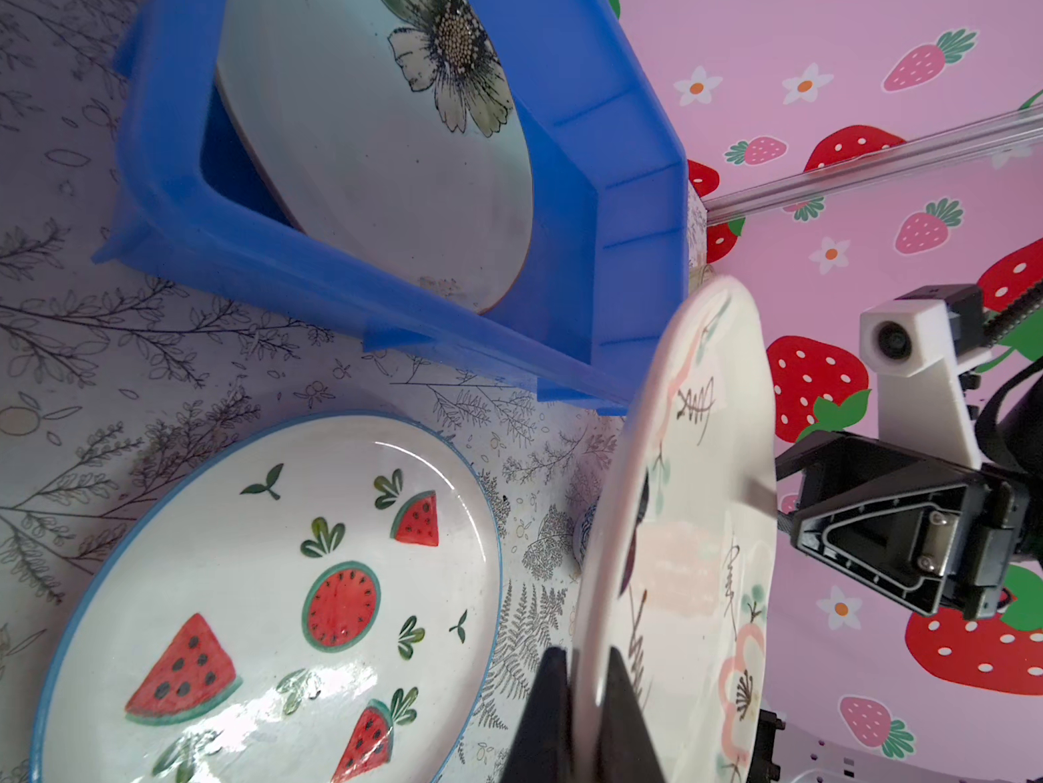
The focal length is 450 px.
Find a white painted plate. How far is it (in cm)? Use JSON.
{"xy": [225, 665], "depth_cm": 18.5}
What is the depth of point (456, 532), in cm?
29.0
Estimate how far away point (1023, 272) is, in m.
0.642
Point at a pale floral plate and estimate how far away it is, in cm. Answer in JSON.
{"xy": [363, 85], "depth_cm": 22.6}
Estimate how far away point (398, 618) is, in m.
0.255
